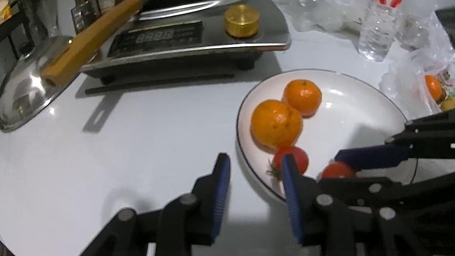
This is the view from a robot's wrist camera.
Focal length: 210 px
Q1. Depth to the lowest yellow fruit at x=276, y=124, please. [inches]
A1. 6.3 in

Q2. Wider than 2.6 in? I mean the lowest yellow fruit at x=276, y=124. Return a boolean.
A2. False

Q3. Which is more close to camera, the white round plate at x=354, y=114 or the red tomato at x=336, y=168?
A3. The red tomato

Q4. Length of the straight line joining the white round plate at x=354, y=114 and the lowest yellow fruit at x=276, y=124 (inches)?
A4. 4.6 in

